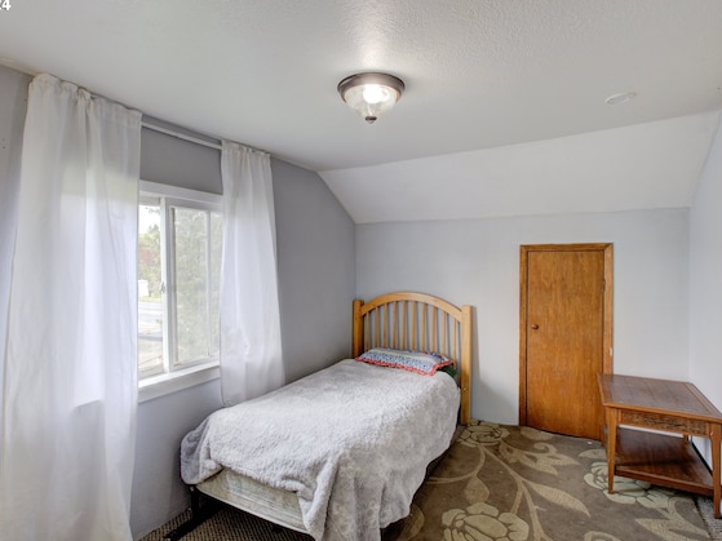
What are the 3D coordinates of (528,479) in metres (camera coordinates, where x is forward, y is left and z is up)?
(2.60, -1.08, -1.34)

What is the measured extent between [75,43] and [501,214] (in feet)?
9.70

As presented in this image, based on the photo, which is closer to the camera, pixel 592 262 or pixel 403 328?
pixel 592 262

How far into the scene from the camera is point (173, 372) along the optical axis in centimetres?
237

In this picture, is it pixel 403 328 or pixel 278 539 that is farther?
pixel 403 328

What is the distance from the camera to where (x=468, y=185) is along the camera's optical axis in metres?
3.19

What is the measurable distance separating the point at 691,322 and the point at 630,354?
44 centimetres

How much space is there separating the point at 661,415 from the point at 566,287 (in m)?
1.15

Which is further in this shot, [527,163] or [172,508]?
[527,163]

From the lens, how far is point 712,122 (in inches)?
86.6

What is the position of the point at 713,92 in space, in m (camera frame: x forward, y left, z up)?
(1.87, -1.64, 0.83)

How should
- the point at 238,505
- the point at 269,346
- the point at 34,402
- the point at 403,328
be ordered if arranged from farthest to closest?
the point at 403,328 → the point at 269,346 → the point at 238,505 → the point at 34,402

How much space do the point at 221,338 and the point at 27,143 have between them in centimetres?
137

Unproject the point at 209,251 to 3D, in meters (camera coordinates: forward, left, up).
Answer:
(2.56, 0.95, 0.12)

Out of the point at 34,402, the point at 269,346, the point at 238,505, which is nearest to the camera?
the point at 34,402

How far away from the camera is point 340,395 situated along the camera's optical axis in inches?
104

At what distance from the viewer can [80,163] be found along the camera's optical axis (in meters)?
1.84

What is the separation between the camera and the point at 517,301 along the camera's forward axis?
337 cm

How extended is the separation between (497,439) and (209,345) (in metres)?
2.27

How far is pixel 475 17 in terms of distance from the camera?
1285 millimetres

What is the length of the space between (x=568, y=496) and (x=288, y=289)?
229 centimetres

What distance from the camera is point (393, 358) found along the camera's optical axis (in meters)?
3.40

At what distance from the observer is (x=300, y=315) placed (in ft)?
10.8
